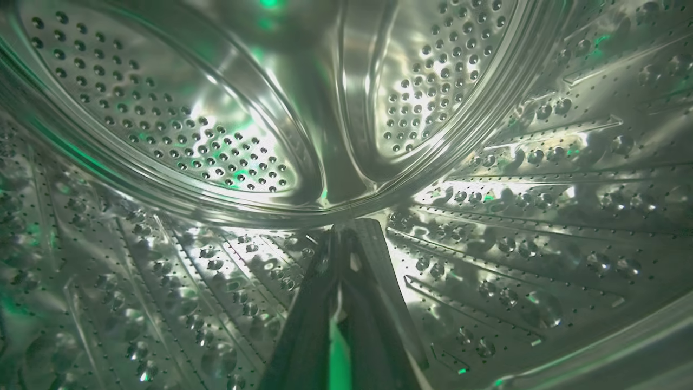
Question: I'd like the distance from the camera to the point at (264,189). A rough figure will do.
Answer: It's about 0.34 metres away.

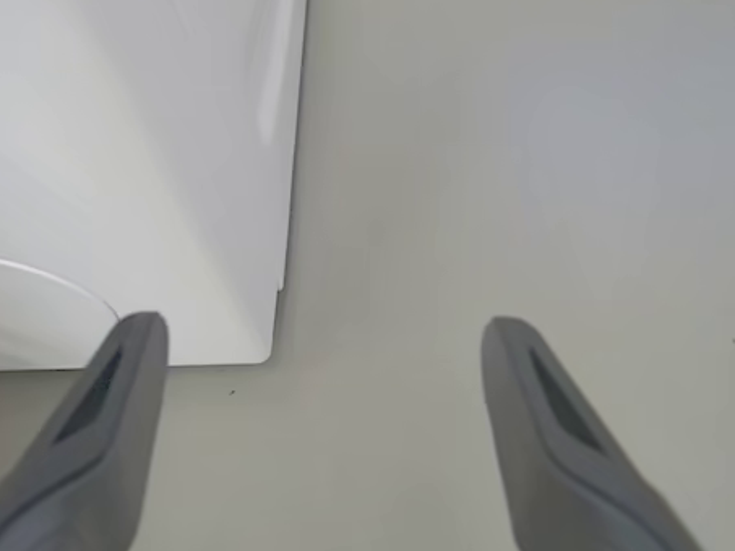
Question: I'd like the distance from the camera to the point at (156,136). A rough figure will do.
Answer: It's about 0.24 metres away.

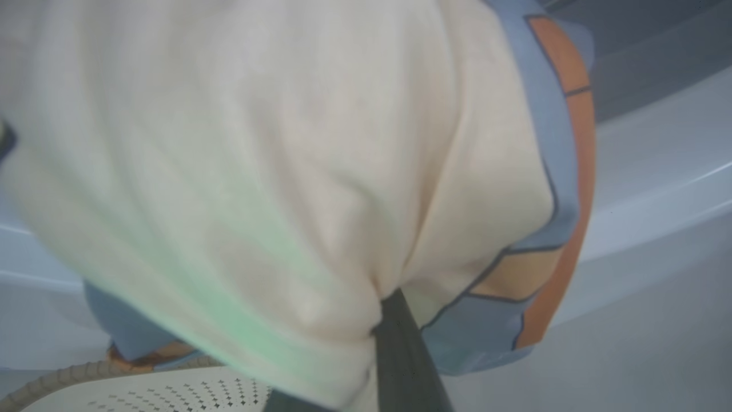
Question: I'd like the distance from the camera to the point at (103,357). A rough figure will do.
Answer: It's about 0.18 metres away.

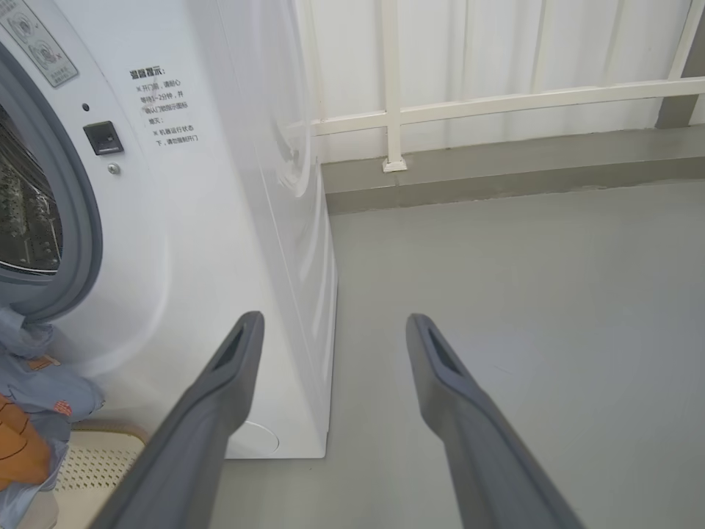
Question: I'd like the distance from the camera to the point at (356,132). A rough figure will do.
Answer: It's about 1.03 metres away.

